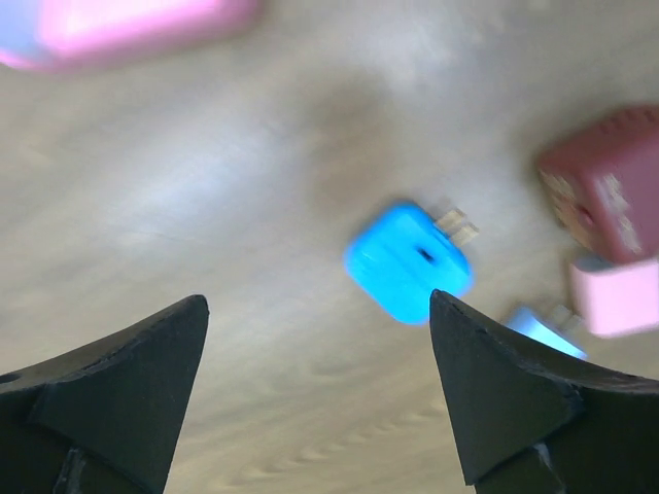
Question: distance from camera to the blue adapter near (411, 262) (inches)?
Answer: 9.5 inches

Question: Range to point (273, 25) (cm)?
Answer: 21.7 centimetres

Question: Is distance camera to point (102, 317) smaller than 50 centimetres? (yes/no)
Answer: Yes

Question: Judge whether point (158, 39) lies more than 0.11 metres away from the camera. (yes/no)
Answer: Yes

